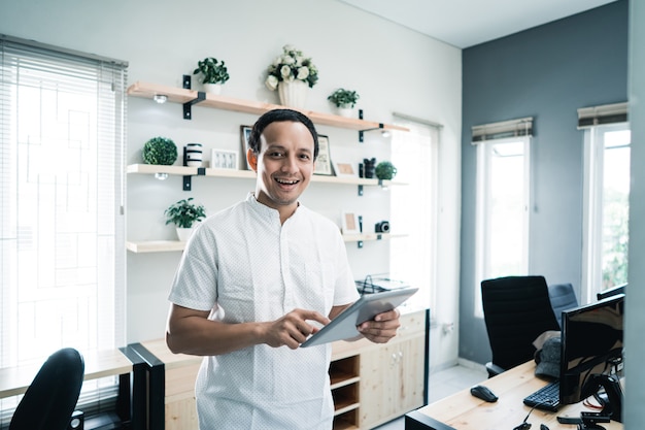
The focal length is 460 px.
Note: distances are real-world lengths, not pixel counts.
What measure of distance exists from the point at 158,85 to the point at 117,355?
141cm

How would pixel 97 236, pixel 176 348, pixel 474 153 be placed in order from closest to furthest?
pixel 176 348 → pixel 97 236 → pixel 474 153

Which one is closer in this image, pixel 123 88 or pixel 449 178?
pixel 123 88

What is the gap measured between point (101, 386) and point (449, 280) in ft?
10.3

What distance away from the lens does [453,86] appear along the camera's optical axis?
4.46 metres

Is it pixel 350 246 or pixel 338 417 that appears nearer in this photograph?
pixel 338 417

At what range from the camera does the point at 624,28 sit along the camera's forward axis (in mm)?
3406

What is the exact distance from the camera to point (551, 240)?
3838 mm

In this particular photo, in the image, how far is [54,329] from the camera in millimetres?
2328

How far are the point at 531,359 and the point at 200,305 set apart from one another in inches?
81.6

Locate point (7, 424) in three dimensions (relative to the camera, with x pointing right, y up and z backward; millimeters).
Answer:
(-1469, -976, -2164)

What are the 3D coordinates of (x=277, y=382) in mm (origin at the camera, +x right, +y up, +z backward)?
(-123, -457, -1269)

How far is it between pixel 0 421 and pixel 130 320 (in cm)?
70

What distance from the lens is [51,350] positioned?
2314 millimetres

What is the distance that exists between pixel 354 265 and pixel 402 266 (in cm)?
63

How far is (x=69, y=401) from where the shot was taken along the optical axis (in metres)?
1.42

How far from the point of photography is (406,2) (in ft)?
11.5

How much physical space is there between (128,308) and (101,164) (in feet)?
2.60

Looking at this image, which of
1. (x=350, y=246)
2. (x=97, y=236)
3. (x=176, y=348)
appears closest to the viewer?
(x=176, y=348)

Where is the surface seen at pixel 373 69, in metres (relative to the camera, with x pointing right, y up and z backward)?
(0.41, 1.18, -3.77)

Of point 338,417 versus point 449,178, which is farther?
point 449,178

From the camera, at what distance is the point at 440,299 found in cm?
434

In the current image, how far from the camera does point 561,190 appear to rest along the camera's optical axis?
377cm
